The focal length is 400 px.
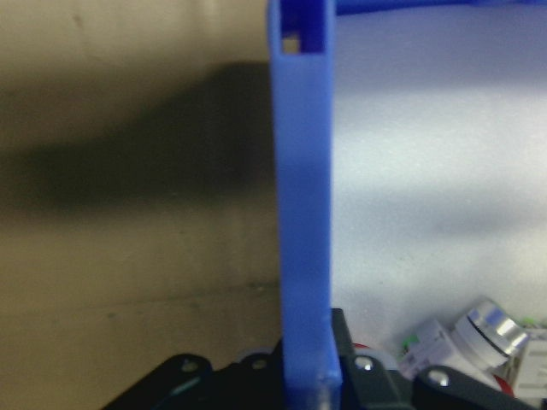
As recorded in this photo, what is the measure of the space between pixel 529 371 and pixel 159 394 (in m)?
0.306

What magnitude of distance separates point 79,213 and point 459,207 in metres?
0.256

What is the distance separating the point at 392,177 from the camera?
0.266m

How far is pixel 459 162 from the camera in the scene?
10.49 inches

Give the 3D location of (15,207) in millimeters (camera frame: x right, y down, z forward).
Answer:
(-167, 2, 252)

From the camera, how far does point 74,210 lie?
0.840 ft

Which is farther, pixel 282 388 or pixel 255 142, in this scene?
pixel 255 142

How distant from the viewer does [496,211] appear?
0.918ft

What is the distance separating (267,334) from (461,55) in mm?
230

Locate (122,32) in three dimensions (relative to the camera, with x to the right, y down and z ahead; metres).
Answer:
(-0.090, -0.100, 0.229)

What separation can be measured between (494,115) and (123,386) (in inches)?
12.82

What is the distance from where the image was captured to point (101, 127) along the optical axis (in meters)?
0.243

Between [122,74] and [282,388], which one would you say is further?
[122,74]

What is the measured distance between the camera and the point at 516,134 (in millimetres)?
263

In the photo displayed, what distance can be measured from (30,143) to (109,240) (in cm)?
7.6

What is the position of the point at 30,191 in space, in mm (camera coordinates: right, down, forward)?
(-156, -9, 250)

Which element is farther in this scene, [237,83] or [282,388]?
[237,83]

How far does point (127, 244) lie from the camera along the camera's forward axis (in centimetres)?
26.6

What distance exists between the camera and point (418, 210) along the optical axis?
10.82 inches

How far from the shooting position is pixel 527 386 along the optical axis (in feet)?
0.987

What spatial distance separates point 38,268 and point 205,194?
12.3 centimetres
